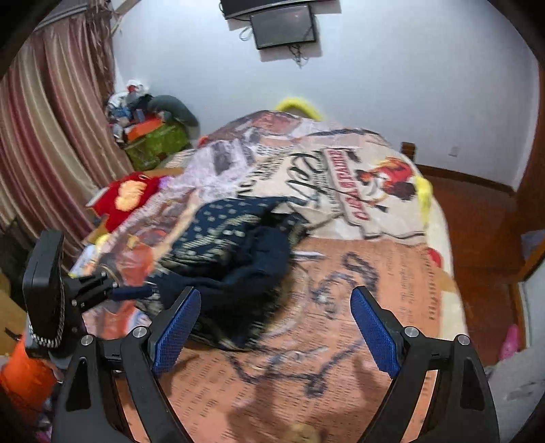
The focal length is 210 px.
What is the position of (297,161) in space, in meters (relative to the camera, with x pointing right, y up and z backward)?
(0.057, 0.172, -0.508)

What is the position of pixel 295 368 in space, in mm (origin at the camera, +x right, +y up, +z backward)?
(24, -159, -202)

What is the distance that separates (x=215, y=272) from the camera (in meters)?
0.253

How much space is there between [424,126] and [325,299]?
1551mm

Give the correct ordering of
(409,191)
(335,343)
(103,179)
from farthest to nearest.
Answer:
1. (103,179)
2. (409,191)
3. (335,343)

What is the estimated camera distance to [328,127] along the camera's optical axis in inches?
26.15

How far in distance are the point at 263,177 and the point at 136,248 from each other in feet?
1.215

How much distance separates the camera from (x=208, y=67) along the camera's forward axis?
1.207m

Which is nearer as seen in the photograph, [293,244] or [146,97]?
[293,244]

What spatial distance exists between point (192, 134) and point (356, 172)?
1767mm

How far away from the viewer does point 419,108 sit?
1.005 m

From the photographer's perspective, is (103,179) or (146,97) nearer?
(146,97)

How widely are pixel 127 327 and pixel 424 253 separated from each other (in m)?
0.614

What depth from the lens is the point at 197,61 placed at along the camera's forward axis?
1174 mm

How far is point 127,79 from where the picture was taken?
4.262ft

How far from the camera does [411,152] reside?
0.719 meters

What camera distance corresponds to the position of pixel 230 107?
1.453 meters
